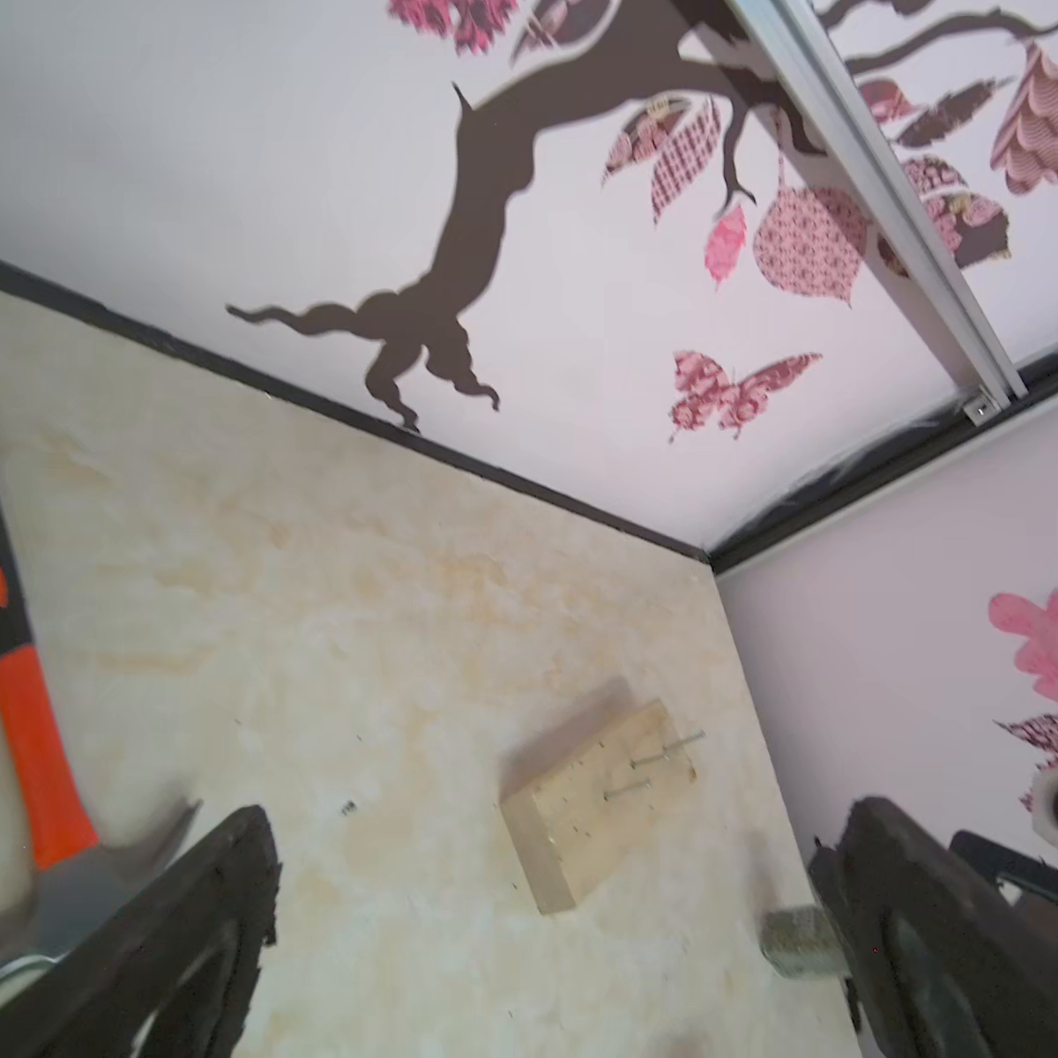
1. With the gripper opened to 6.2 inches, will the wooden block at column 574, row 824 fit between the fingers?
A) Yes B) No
A
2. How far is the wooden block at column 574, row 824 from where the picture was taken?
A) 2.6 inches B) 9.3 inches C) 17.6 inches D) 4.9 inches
C
